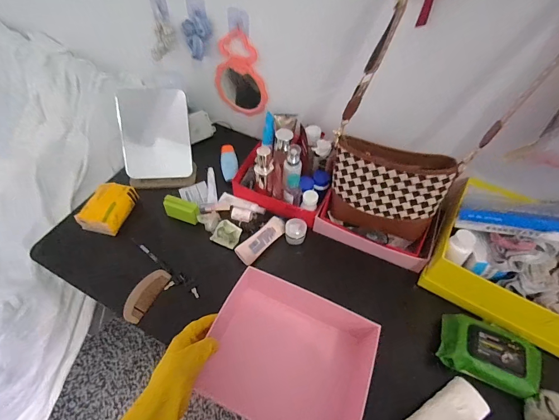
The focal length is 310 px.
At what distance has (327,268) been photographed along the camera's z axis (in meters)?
0.72

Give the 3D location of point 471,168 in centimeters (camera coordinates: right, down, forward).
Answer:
(45.4, -9.7, 74.4)

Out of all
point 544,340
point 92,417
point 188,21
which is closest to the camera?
point 544,340

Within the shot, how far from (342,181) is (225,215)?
296 mm

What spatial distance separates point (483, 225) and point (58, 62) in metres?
1.28

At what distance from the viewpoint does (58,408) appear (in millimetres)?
1147

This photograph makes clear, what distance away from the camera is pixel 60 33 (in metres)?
1.55

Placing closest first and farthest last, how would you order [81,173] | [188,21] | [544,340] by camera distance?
[544,340] < [188,21] < [81,173]

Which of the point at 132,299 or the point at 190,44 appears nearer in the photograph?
the point at 132,299

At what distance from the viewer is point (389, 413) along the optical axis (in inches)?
21.79

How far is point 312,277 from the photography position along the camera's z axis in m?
0.71

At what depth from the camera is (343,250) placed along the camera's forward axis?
2.390ft

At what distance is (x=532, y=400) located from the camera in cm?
54.5

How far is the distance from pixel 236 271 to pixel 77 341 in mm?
640

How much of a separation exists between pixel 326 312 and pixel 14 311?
79.4 cm

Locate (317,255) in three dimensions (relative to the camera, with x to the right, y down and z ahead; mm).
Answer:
(87, 105, 728)

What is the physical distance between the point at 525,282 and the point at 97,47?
6.704 ft

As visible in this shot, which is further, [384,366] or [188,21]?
[188,21]

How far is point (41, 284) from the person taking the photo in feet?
2.71

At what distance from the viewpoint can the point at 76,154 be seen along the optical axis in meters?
0.93

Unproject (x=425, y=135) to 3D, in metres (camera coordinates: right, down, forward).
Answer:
(0.324, -0.165, 0.697)

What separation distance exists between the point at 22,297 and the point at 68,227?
10.24 inches
